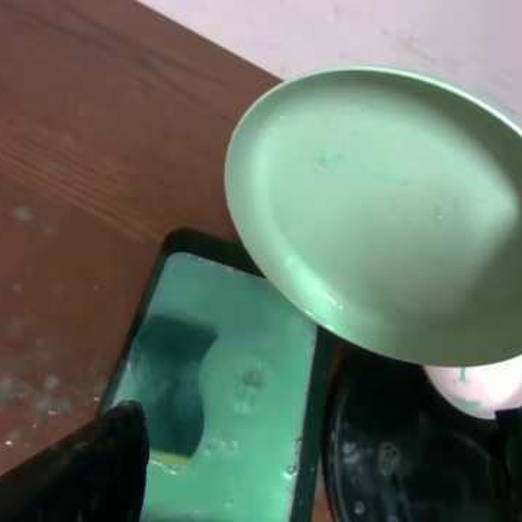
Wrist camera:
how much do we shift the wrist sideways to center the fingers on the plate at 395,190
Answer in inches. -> About 1.3 inches right, I think.
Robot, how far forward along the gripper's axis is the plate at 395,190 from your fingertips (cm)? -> 15.5 centimeters or so.
